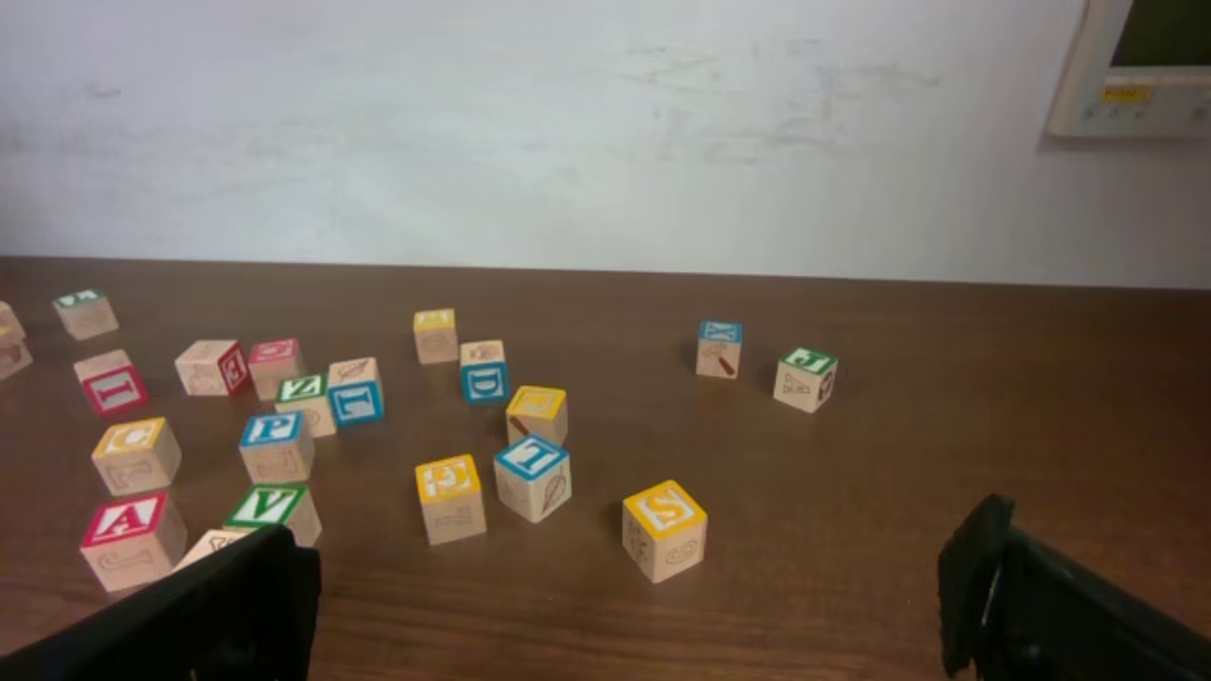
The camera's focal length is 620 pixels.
Relative to the photo, should the yellow block at (x=666, y=511) be pushed down or up so it arrives at the blue block at (x=485, y=377)?
=> Up
Is the yellow block at (x=666, y=511) too wide to go between the gripper's fingers at their full opening of 40 mm?
=> No
